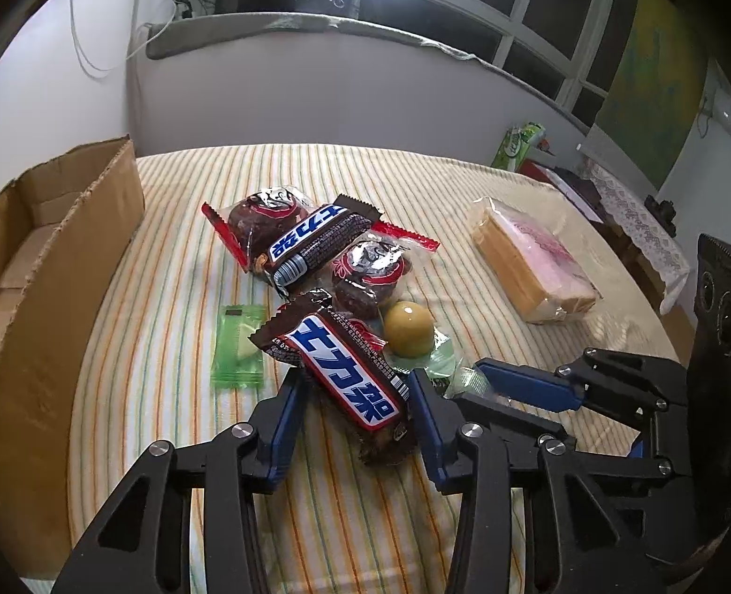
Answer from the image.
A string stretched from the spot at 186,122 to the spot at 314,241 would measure 663 millimetres.
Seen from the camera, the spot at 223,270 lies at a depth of 153 millimetres.
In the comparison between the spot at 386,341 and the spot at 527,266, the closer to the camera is the spot at 386,341.
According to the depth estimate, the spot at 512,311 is 188 millimetres from the camera.
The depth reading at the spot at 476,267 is 210 millimetres.
